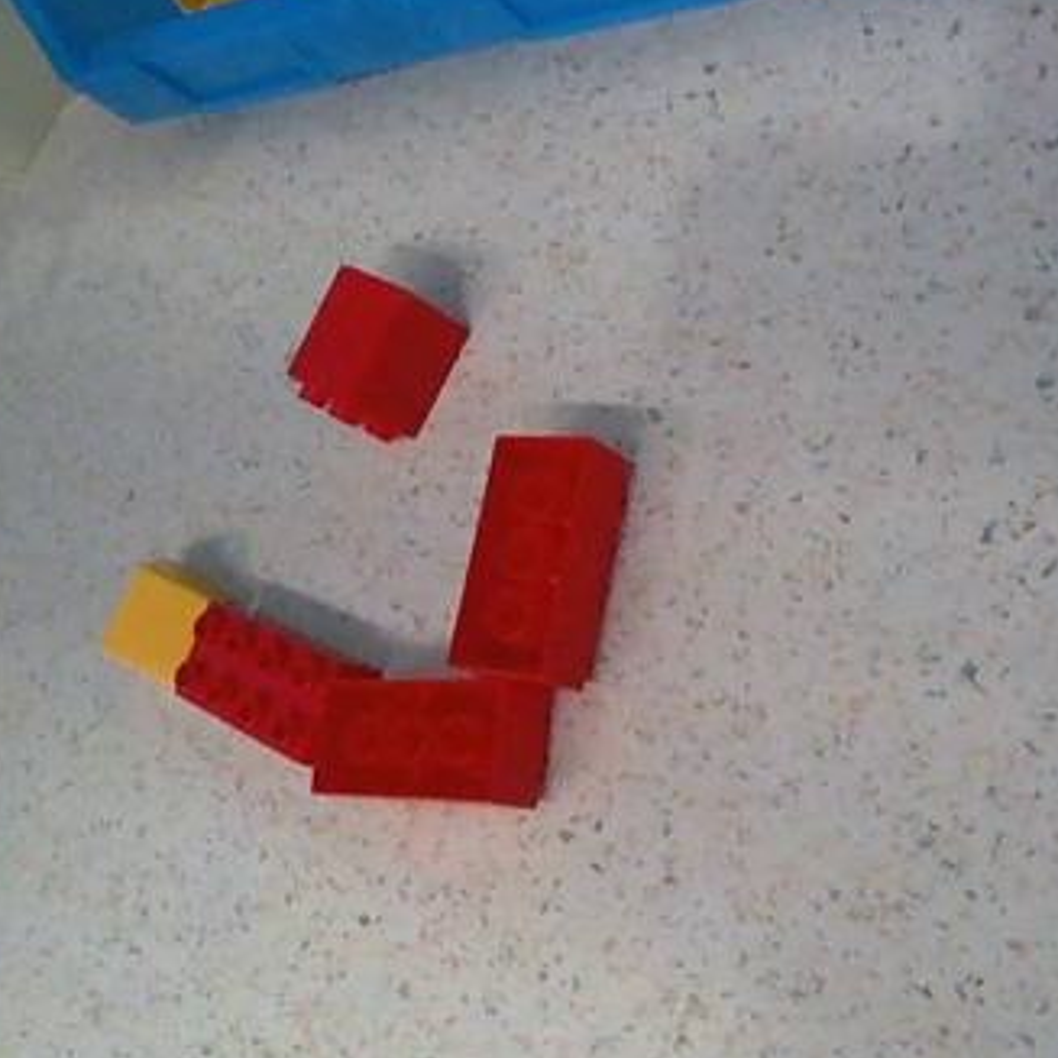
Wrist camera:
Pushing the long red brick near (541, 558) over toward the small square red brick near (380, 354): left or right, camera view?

Left

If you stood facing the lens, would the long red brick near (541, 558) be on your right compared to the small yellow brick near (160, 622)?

No

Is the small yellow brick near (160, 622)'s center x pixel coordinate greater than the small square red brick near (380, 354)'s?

No

